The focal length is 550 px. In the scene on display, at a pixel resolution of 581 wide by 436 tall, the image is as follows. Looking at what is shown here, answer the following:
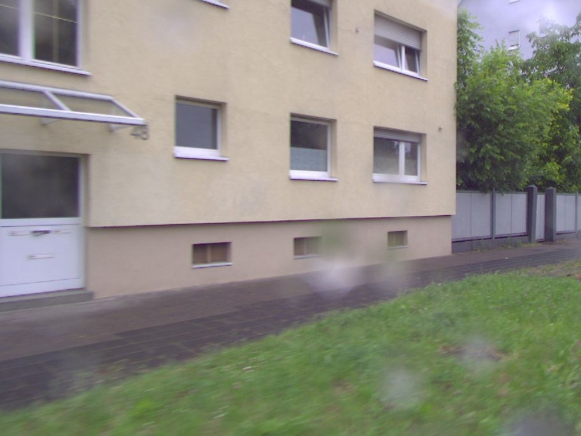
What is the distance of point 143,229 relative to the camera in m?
9.34

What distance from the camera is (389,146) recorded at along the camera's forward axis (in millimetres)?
13750

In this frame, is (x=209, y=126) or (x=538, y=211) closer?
(x=209, y=126)

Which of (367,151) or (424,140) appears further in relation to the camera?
(424,140)

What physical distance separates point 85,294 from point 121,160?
1993 mm

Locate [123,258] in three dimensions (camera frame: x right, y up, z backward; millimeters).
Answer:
(-2546, -596, -9156)

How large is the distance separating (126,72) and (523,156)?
43.2 feet

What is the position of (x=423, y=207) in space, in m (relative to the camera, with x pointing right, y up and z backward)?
(3.44, 0.24, -13.89)

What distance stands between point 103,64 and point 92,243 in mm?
2595

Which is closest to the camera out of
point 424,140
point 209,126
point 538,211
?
point 209,126

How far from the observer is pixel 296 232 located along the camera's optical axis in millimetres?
11355

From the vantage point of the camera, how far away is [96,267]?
890cm

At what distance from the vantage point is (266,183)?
35.1ft

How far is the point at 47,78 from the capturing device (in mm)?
8286

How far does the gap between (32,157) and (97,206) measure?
1.06m

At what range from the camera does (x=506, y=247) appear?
16.4 metres

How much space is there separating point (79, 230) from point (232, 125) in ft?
9.99

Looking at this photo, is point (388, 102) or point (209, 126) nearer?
point (209, 126)

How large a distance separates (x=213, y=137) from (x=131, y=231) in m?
2.21

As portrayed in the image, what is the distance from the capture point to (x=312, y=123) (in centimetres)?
1364

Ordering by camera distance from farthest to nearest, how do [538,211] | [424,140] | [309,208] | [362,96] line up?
[538,211], [424,140], [362,96], [309,208]

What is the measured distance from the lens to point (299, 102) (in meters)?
11.1

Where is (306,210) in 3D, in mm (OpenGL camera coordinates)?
(352, 149, -11381)
